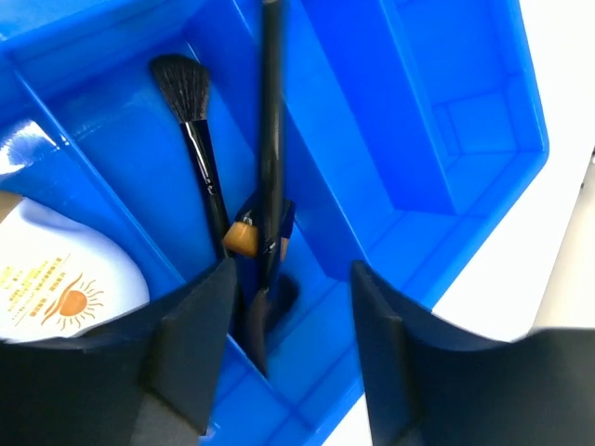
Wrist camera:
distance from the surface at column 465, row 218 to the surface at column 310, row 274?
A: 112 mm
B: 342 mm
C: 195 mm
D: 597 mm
A
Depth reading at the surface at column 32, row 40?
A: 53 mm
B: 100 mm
B
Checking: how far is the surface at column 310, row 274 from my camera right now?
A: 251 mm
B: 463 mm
A
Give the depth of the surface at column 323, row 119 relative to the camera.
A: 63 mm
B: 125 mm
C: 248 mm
C
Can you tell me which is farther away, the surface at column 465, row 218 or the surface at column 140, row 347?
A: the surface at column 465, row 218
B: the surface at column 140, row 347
A
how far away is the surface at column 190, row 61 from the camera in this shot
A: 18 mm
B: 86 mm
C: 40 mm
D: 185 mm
D
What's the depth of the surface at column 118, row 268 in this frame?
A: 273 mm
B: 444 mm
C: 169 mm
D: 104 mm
C
